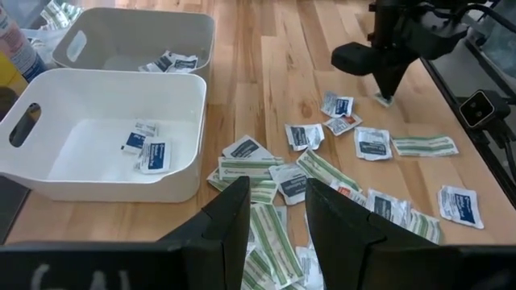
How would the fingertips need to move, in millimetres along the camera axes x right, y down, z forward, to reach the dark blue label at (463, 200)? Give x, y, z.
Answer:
(249, 49, 218)
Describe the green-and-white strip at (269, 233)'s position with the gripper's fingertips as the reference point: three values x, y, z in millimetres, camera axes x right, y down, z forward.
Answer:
(1, 74, 174)
